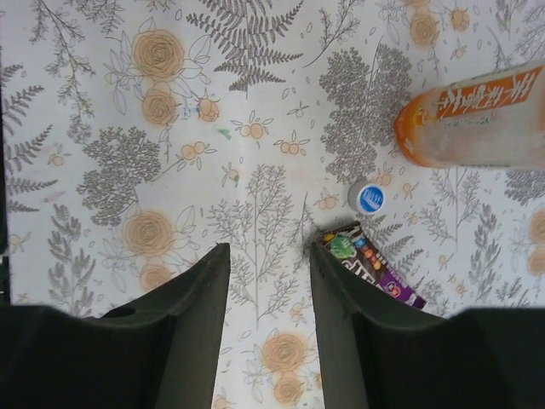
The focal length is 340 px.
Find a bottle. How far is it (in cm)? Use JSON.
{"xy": [485, 119], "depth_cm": 21.0}
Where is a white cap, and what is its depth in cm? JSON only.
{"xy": [366, 196], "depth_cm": 30.6}
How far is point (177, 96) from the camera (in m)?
0.274
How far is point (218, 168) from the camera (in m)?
0.289
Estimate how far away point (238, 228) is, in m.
0.299
